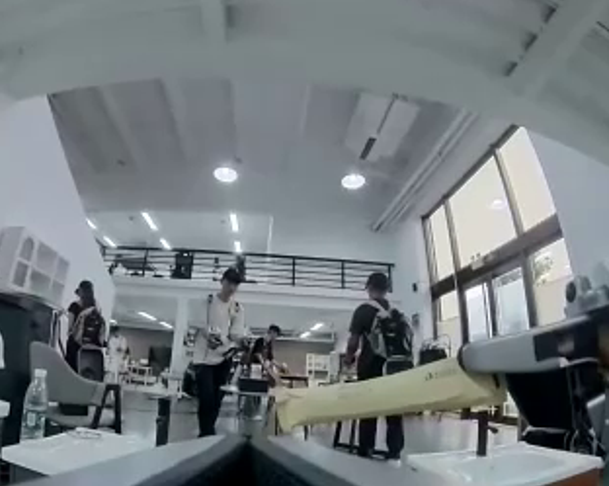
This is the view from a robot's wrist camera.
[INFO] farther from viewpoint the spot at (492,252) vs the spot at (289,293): spot at (289,293)
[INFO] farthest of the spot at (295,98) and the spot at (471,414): spot at (295,98)
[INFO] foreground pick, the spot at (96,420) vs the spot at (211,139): spot at (96,420)
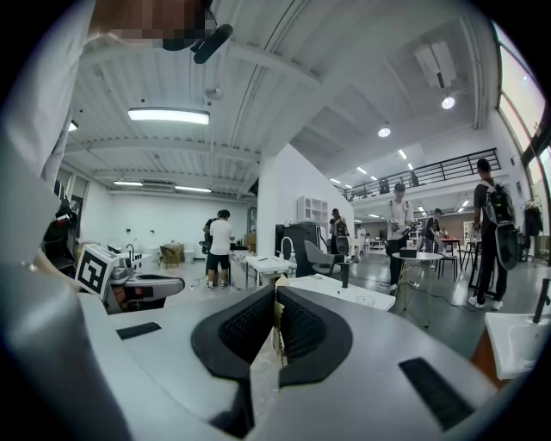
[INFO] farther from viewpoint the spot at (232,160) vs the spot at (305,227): spot at (232,160)
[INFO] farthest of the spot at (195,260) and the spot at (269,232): spot at (195,260)
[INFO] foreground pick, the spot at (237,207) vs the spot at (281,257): spot at (281,257)
